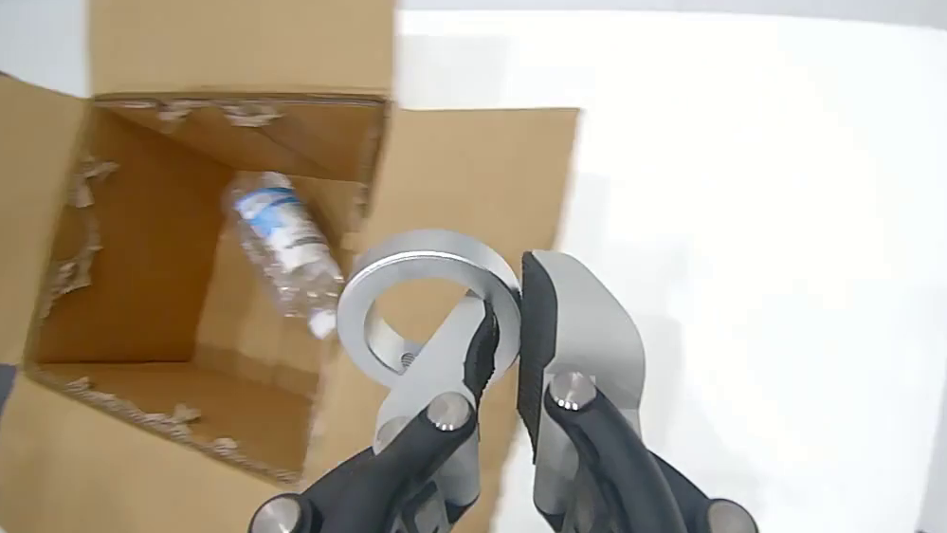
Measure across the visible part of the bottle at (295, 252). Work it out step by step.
True size ~ 7.0 cm
Endpoints: (260, 273), (323, 236)
Size in the image = sqrt((323 - 260)**2 + (273 - 236)**2) = 73 px
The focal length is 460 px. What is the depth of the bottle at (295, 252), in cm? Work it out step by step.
Depth = focal length * true size / size in the image = 460 * 7.0 / 73 = 44.1 cm
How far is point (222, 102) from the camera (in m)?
0.32
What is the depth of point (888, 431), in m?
0.32
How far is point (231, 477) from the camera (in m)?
0.27
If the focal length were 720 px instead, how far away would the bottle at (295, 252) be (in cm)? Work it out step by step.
Depth = focal length * true size / size in the image = 720 * 7.0 / 73 = 69.0 cm
